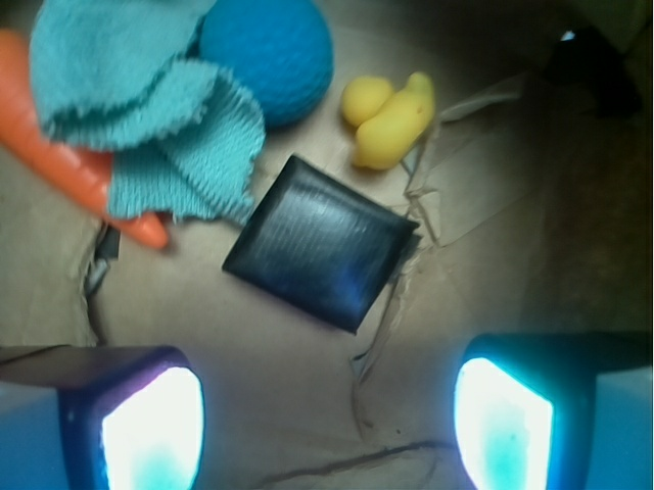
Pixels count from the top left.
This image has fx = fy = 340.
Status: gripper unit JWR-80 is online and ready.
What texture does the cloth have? The cloth has a ribbed, knitted-looking texture.
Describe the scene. A shiny black square item lies on a worn brown surface that looks like torn cardboard. Around it are a teal cloth, a blue ball, a long orange item and a small yellow object. Two glowing gripper fingers show at the bottom corners.
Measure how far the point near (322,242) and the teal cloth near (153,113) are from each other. 0.060m.
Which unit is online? The unit online is JWR-80.
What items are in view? Teal cloth, blue ball, orange carrot-like item, yellow object, black square item, gripper fingers
